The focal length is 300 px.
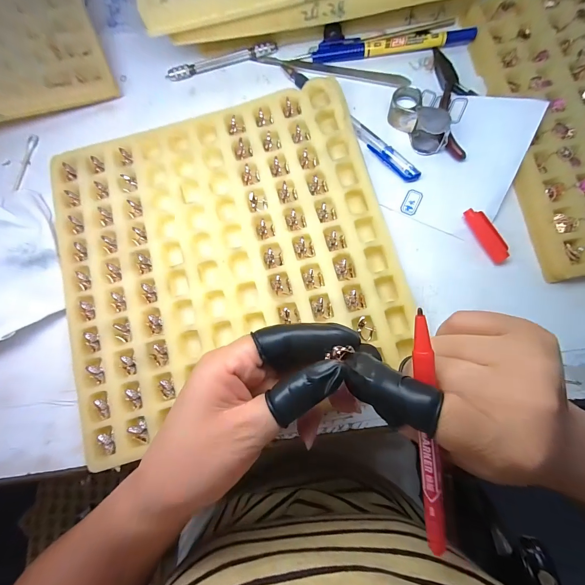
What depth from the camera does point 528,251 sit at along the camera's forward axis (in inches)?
9.21

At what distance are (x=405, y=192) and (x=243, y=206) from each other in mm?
136

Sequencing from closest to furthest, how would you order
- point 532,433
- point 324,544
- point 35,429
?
point 532,433 < point 324,544 < point 35,429

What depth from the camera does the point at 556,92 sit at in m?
0.244

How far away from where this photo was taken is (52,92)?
0.258 m

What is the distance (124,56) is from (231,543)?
0.426 meters

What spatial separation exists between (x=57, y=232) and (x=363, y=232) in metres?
0.252

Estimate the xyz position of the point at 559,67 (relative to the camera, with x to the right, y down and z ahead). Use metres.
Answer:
(0.223, -0.187, 0.247)

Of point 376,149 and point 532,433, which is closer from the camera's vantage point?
point 532,433

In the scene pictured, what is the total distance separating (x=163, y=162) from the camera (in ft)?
0.829

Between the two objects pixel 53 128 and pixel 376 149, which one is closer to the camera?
pixel 376 149

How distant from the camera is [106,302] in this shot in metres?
0.230

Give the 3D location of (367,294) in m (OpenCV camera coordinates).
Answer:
(0.057, 0.001, 0.222)

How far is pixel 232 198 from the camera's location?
0.798ft

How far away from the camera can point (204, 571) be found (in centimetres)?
17.5

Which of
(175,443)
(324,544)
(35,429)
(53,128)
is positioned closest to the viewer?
(175,443)

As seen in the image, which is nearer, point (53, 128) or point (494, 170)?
point (494, 170)

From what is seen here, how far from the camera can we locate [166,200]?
0.245 metres

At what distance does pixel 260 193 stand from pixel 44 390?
23.5cm

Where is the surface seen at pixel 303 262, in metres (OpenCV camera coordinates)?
(0.009, -0.023, 0.229)

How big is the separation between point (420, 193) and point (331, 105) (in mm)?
103

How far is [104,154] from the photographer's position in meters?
0.254

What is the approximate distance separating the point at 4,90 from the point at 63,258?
0.504 ft
